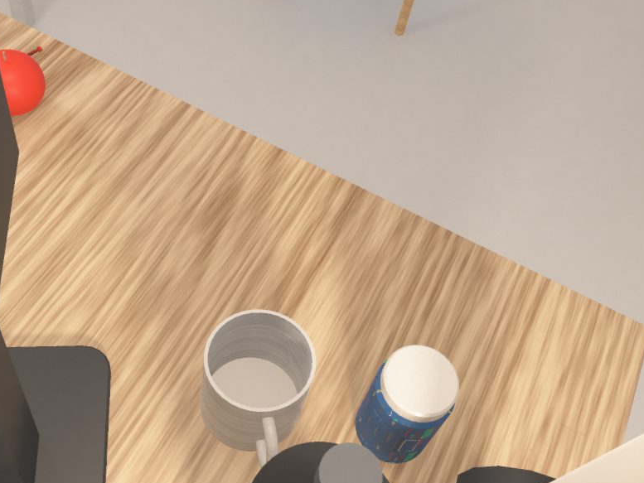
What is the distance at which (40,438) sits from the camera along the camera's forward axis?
25.36 inches

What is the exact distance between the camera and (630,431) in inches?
64.75

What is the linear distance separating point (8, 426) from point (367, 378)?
330 millimetres

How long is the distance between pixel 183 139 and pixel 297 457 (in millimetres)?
520

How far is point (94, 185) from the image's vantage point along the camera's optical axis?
80.8 cm

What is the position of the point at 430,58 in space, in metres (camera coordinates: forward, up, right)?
(2.211, 0.519, 0.308)

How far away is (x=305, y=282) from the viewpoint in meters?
0.78

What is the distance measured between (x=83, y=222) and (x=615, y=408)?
55.5 centimetres

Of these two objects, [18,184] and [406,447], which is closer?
[406,447]

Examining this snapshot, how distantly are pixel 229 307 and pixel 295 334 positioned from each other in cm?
11.6

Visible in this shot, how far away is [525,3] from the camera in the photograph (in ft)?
7.97

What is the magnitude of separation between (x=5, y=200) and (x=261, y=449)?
0.29m

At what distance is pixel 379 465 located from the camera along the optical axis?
1.198ft

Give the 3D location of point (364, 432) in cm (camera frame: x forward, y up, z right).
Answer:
(67.5, -16.6, 3.7)

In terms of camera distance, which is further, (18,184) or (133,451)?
(18,184)

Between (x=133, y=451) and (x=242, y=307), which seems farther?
(x=242, y=307)

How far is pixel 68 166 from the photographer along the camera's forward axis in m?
0.82

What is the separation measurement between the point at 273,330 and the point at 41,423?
20.7cm

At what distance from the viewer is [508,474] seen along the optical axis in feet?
1.69

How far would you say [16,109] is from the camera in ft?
2.67

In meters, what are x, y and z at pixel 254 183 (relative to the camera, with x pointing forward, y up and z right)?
(0.843, 0.063, -0.073)
